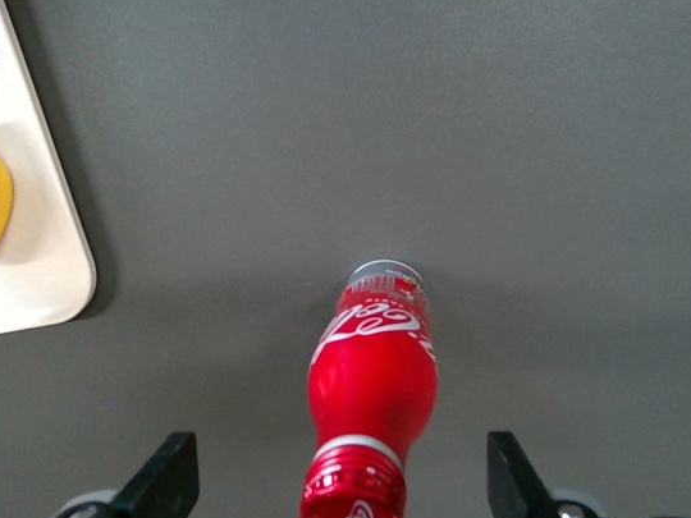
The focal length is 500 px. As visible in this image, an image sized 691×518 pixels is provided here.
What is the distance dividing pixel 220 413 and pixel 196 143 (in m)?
0.17

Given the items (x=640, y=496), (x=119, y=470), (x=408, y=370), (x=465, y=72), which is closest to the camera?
(x=408, y=370)

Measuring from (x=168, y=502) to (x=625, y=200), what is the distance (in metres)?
0.26

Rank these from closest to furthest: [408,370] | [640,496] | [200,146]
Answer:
[408,370], [200,146], [640,496]

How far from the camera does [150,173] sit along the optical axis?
286 millimetres

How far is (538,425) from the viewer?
30.0cm

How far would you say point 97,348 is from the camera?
0.31m

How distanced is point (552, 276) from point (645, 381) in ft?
0.30

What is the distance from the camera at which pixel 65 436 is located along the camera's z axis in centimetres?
33.2

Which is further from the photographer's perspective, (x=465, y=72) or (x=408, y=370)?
(x=465, y=72)

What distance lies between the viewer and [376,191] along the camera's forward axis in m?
0.28

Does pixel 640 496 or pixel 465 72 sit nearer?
pixel 465 72

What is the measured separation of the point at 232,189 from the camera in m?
0.28

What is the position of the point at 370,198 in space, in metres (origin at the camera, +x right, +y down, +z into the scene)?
(0.014, -0.034, 0.278)

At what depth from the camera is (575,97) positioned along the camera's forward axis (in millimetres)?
256

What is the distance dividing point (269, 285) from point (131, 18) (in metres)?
0.16

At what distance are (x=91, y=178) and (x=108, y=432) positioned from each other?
0.547 feet

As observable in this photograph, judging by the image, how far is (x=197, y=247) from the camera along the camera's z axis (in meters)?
0.29

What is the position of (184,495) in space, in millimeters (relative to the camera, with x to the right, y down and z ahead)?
(-43, 64, 133)

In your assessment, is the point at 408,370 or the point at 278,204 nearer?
the point at 408,370

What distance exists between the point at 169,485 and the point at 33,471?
0.947 ft

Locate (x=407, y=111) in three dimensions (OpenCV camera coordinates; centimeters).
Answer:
(3.3, -7.9, 26.5)

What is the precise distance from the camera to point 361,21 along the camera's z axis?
0.844 ft
